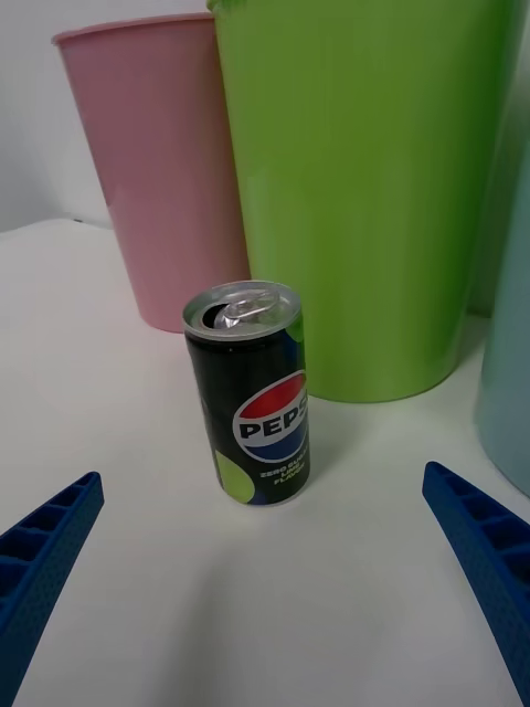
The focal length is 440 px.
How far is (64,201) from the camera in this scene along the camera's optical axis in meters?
0.76

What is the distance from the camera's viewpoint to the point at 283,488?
0.21 meters

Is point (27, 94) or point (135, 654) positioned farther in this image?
point (27, 94)

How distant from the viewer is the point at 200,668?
6.41 inches

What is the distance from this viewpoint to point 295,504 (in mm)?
221

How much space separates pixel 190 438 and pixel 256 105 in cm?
18.9

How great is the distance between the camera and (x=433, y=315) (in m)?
0.25

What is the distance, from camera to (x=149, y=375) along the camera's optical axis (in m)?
0.33

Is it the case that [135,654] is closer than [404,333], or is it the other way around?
[135,654]

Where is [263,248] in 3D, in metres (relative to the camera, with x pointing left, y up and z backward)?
(-0.002, 0.065, -0.259)

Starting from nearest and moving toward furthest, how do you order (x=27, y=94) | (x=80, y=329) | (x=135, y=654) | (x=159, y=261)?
(x=135, y=654) < (x=159, y=261) < (x=80, y=329) < (x=27, y=94)

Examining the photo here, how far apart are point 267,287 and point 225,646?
0.488ft

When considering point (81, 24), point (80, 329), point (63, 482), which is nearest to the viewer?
point (63, 482)

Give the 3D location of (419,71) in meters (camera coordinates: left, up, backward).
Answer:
(-0.066, 0.119, -0.179)

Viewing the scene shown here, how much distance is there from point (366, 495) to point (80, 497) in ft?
0.47

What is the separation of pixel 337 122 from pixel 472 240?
102 mm

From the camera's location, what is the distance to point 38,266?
1.909 ft

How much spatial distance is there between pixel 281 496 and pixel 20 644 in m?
0.14

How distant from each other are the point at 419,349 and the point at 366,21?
168mm

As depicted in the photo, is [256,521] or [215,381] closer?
[215,381]

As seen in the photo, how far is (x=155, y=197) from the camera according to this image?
1.040 feet

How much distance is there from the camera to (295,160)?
8.34 inches

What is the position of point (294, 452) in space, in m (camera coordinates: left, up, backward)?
(-0.016, -0.045, -0.207)
